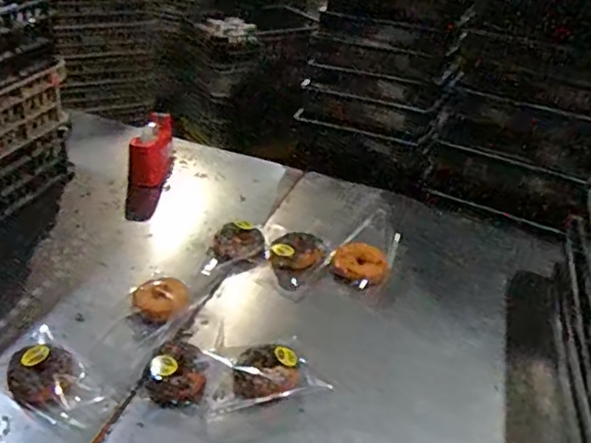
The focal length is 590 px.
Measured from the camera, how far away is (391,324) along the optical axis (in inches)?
41.35

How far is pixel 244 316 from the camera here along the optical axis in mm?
1024

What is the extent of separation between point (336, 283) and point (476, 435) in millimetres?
335

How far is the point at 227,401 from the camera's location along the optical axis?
2.780 ft

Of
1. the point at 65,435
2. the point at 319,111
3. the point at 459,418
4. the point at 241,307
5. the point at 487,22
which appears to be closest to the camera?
the point at 65,435

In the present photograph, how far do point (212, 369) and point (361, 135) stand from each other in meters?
1.007

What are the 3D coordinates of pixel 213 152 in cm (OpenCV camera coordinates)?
(-20.4, -17.2, 145.0)

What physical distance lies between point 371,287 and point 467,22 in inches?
32.31

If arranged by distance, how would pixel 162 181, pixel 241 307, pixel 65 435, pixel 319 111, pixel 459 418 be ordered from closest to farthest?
1. pixel 65 435
2. pixel 459 418
3. pixel 241 307
4. pixel 162 181
5. pixel 319 111

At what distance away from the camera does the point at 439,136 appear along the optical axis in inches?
64.03

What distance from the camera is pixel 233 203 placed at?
126.3 cm

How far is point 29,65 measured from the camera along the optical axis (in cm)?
110.9

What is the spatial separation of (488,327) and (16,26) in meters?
1.029

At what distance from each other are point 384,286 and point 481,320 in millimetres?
179

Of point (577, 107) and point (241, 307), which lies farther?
point (577, 107)

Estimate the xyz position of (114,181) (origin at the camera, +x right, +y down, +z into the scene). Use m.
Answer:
(-0.411, -0.091, 1.299)

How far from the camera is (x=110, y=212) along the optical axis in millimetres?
1233

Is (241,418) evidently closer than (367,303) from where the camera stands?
Yes

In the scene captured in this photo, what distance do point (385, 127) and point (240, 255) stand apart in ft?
2.391

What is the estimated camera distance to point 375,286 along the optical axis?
1092 mm

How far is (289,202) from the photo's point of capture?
132.1 cm

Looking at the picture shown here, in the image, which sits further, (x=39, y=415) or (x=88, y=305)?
(x=88, y=305)

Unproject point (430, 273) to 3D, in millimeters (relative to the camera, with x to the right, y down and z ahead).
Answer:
(256, 99, 1169)
